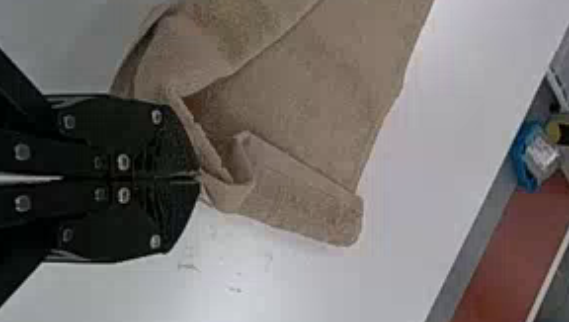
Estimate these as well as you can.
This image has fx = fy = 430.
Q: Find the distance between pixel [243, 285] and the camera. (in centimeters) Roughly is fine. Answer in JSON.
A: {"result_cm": 36}
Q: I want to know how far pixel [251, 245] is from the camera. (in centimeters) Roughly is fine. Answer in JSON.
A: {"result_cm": 35}
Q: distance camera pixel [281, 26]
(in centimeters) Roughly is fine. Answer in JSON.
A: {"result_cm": 31}
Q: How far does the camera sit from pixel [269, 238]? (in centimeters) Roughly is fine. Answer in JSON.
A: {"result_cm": 36}
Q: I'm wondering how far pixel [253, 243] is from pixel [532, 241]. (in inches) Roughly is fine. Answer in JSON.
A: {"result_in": 98}
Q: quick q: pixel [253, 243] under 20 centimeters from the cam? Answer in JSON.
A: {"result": false}
